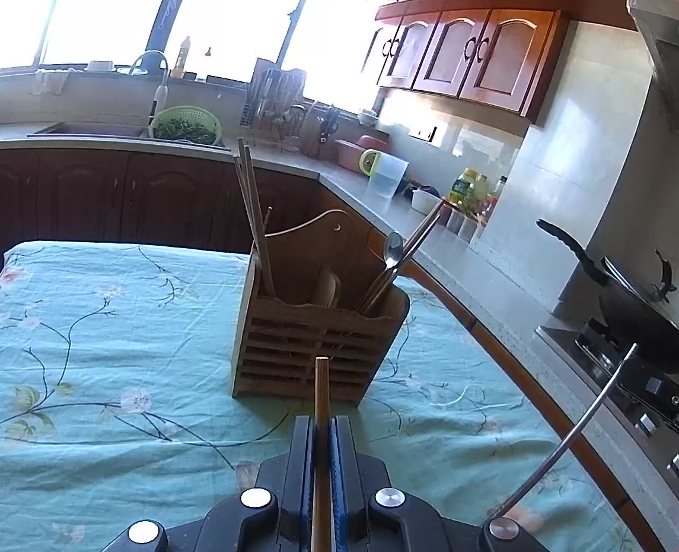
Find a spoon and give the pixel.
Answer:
(392, 251)

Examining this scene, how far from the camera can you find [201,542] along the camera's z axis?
5.4 cm

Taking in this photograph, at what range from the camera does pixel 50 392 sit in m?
0.263

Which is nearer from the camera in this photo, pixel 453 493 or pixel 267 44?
pixel 453 493

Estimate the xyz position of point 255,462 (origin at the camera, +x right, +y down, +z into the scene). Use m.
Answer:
(-0.076, 0.166, 0.296)

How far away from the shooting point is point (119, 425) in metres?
0.270

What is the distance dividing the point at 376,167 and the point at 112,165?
3.339 ft

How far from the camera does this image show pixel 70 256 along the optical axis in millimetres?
464

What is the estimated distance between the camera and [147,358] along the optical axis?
1.167 ft

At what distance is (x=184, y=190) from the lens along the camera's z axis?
1271mm

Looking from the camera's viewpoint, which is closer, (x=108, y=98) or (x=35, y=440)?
(x=35, y=440)

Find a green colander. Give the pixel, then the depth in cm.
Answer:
[187,122], 141.8 cm

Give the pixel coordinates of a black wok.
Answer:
(649, 320)

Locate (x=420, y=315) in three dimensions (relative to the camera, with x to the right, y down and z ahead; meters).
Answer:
(0.151, 0.071, 0.673)

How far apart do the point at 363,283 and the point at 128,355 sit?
10.65 inches

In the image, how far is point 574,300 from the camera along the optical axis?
0.896 metres

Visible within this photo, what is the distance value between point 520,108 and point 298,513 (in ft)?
3.939

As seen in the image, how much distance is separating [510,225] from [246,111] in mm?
1313

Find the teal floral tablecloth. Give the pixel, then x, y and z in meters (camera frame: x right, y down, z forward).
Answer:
(92, 356), at (-0.265, 0.077, 0.326)

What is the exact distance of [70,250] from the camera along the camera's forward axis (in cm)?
47.7

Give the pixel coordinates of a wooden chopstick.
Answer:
(321, 497)

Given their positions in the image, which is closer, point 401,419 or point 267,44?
point 401,419

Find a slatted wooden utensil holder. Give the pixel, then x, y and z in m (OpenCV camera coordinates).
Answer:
(317,343), at (-0.021, 0.066, 0.354)
